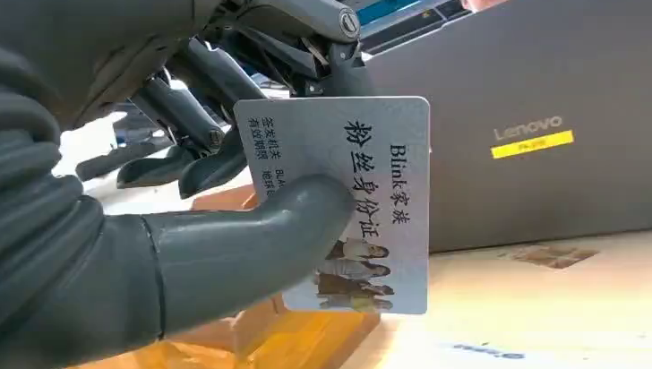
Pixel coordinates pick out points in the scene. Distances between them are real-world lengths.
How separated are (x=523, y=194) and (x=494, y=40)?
6.33 inches

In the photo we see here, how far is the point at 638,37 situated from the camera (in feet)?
1.006

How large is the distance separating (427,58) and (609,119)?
175 millimetres

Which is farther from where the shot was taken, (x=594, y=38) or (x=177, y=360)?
(x=594, y=38)

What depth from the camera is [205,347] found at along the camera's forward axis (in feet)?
0.684

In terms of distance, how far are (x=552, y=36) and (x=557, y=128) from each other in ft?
0.278

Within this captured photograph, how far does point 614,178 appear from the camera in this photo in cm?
35.4

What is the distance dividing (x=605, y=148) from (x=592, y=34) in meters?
0.104

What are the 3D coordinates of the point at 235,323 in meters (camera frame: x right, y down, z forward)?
(-0.045, 0.069, 0.193)

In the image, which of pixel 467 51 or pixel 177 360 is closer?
pixel 177 360

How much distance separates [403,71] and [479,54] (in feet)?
0.247

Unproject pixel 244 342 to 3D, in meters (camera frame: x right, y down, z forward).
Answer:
(-0.041, 0.080, 0.198)

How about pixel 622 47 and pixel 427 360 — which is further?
pixel 622 47

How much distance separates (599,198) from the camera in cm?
36.6

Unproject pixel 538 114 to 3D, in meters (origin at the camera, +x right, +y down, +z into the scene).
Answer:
(0.203, -0.067, 0.358)

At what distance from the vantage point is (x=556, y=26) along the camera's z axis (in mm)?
325

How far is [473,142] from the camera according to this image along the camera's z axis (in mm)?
396

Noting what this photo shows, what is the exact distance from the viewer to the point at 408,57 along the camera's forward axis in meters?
0.387

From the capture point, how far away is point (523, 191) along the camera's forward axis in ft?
1.300

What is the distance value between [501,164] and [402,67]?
143 mm

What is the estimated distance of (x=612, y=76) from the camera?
32.3 cm
